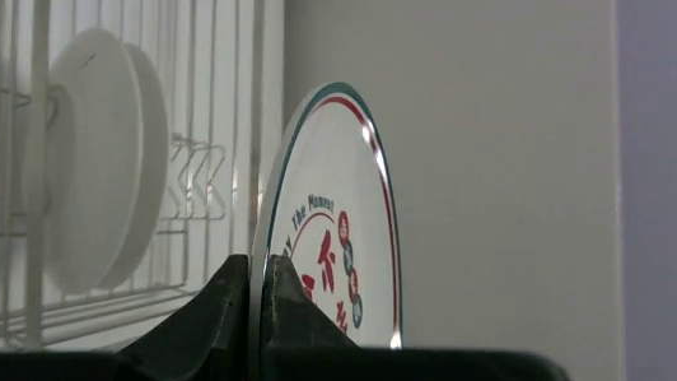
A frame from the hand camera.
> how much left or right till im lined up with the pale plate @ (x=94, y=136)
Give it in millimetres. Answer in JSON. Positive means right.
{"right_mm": -98}
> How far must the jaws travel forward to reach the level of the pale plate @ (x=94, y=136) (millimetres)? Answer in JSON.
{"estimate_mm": 131}
